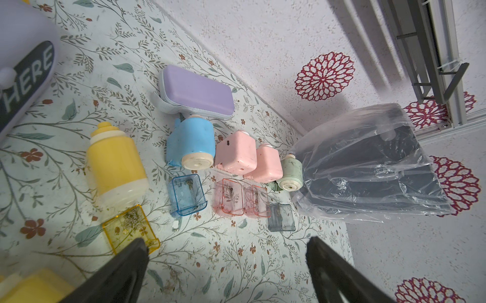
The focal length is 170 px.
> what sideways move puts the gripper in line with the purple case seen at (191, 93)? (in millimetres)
73 millimetres to the left.
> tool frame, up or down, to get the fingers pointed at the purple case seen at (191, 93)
Up.
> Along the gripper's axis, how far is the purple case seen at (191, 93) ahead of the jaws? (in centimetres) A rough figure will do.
26 centimetres.
